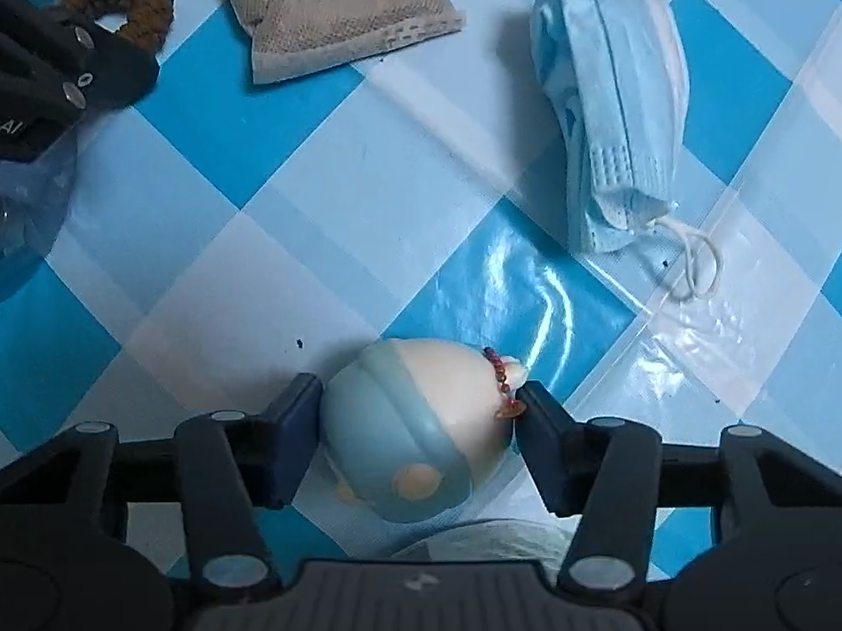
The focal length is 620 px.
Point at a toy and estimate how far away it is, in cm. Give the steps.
Position in the image: (416, 415)
Edges: (321, 413), (506, 447)
Apparent size = √((506 − 321)² + (447 − 413)²) = 188 px
Real size ≈ 4.3 cm
Depth = focal length × real size / apparent size = 620 × 4.3 / 188 = 14.2 cm
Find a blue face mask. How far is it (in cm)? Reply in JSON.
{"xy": [610, 66], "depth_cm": 15.3}
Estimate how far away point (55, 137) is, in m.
0.110
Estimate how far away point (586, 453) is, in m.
0.107
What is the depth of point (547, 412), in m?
0.127
